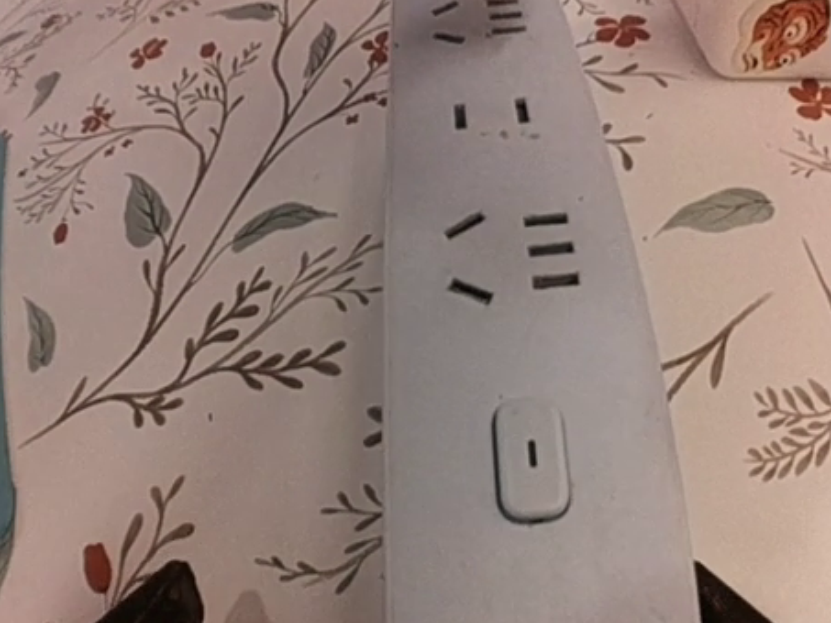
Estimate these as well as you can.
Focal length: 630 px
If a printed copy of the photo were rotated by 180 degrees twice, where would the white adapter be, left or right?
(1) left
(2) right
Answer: 2
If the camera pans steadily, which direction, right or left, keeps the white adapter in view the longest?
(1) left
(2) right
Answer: 2
